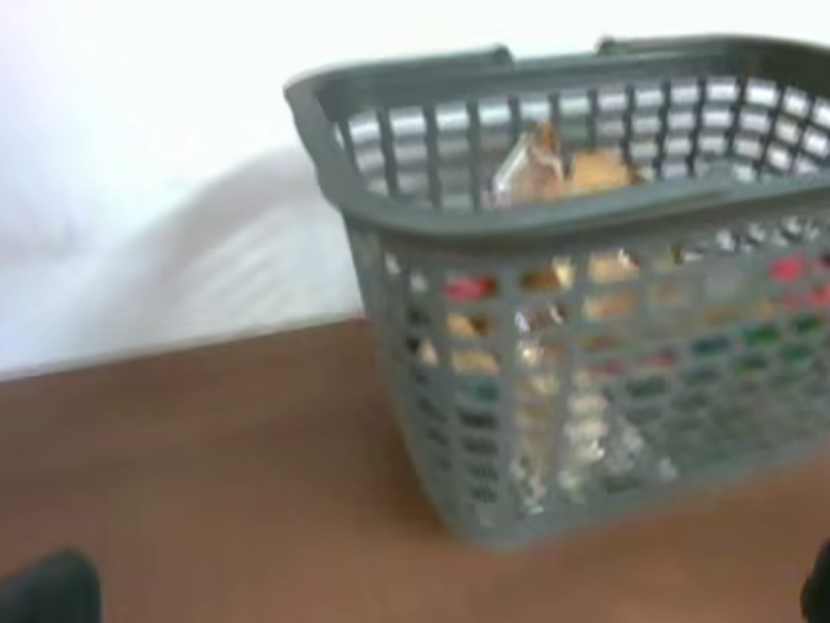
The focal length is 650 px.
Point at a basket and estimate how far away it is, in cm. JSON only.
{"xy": [773, 321], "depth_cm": 38.2}
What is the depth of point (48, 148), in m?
0.54
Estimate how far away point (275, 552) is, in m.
0.46
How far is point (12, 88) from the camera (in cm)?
50.9
